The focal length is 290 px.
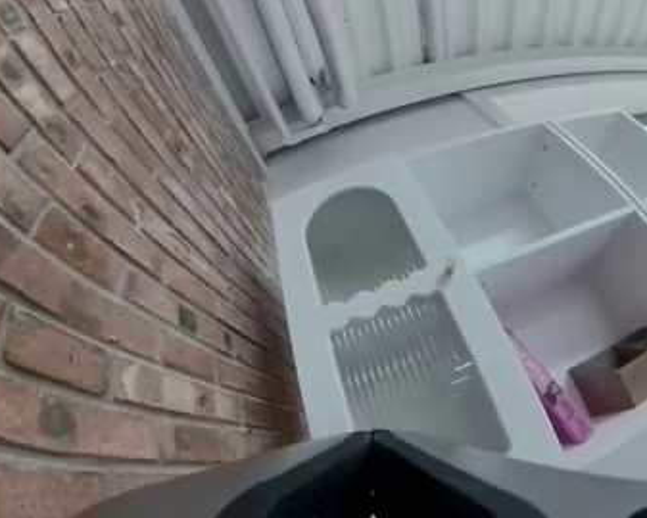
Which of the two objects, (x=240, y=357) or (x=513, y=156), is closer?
(x=240, y=357)

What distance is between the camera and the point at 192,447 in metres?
0.296

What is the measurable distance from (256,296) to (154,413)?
0.420m

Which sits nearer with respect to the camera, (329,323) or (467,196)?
(329,323)

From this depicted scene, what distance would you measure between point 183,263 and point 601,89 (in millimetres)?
2173

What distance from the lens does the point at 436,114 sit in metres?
1.245

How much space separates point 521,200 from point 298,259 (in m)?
0.666

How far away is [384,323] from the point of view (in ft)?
1.502

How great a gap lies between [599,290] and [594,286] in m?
0.017

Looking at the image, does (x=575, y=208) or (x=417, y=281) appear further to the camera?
(x=575, y=208)

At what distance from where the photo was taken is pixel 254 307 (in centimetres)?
65.3

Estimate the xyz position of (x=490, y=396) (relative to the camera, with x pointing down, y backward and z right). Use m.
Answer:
(0.167, -0.292, 0.203)

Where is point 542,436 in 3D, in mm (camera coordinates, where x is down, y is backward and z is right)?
(206, -240, 253)

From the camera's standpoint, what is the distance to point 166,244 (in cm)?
42.7

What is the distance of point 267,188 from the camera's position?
4.031 feet

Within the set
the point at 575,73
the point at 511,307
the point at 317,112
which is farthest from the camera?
the point at 575,73

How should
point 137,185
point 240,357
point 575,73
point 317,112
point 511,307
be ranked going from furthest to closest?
point 575,73 → point 317,112 → point 511,307 → point 240,357 → point 137,185

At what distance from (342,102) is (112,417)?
1.134m

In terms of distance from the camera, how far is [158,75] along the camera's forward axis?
0.557 m

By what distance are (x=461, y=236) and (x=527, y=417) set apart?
0.541m

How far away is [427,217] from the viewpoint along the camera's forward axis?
1.555ft

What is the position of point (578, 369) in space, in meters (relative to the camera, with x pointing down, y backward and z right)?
(0.211, -0.415, 0.507)

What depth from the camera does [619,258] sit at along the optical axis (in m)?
0.429
